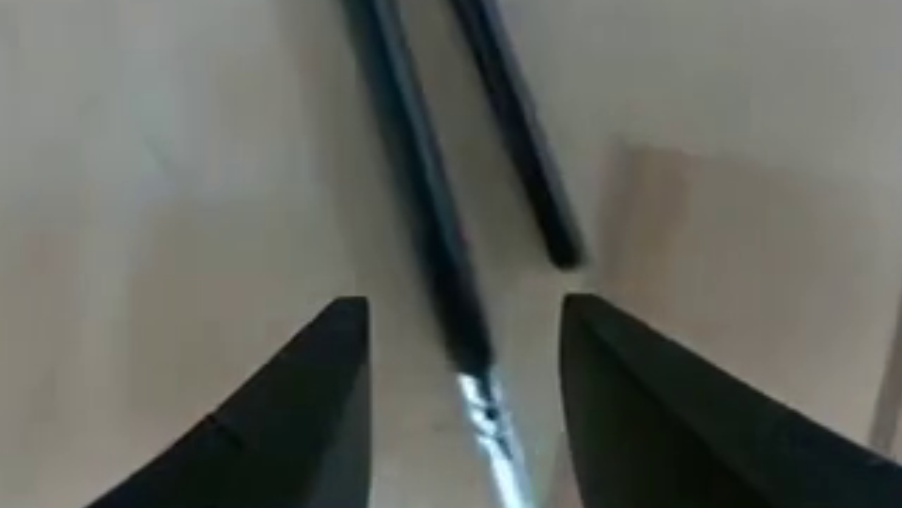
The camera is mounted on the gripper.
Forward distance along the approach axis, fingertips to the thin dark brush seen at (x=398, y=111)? The thin dark brush seen at (x=398, y=111) is 1.2cm ahead.
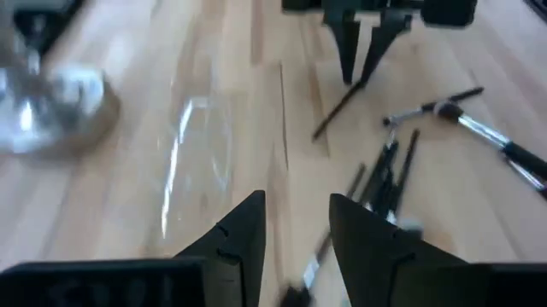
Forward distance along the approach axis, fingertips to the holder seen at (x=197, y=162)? The holder seen at (x=197, y=162) is 17.2cm ahead.
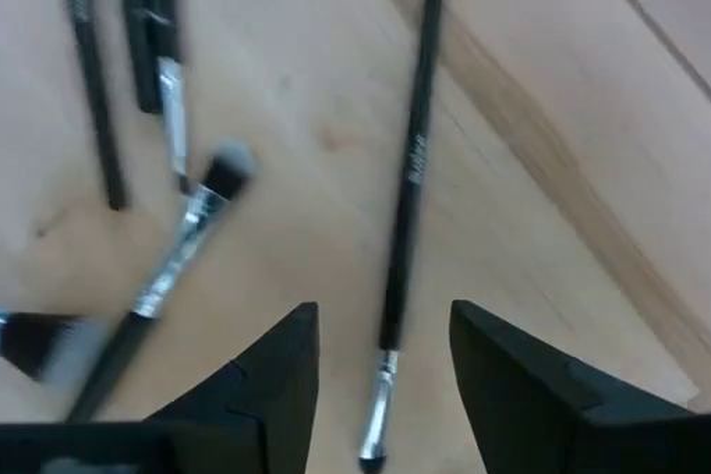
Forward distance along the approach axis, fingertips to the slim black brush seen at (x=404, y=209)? The slim black brush seen at (x=404, y=209) is 2.2cm ahead.
